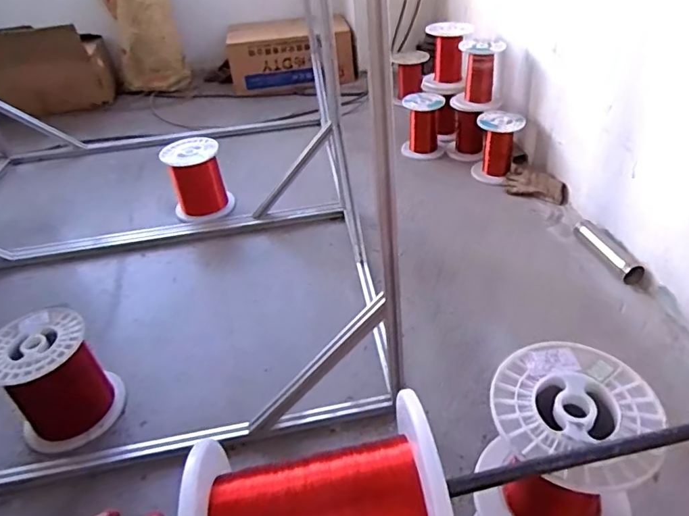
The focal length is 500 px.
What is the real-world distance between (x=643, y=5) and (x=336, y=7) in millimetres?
792

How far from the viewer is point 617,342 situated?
116.0 centimetres

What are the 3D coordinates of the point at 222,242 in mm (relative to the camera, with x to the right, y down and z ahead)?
(-406, -56, 1720)

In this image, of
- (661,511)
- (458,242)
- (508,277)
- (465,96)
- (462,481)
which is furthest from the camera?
(465,96)

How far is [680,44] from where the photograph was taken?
1.088 metres

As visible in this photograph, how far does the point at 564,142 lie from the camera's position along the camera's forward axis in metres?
1.567

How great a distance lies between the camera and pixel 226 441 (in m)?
1.063

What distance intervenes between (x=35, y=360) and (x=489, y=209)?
1.329 metres

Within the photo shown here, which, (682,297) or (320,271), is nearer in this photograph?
(682,297)

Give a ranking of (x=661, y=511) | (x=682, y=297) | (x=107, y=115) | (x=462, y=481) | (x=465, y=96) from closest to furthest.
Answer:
(x=462, y=481) < (x=661, y=511) < (x=682, y=297) < (x=465, y=96) < (x=107, y=115)

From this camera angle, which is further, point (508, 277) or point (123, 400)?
point (508, 277)

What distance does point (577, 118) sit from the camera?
4.899 ft

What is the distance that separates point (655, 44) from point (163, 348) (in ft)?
4.883

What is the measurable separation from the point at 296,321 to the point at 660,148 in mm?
1050

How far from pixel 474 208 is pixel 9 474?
1424mm

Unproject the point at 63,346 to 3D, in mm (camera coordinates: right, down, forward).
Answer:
(-563, 176, 1062)

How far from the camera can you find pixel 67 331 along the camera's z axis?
3.599 ft

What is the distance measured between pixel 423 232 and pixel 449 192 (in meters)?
0.265

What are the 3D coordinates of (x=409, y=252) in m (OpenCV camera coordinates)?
(0.202, -0.017, 1.539)

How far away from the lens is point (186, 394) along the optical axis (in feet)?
4.217

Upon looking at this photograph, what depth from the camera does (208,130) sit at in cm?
218.9

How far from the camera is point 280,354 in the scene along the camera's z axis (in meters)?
1.367
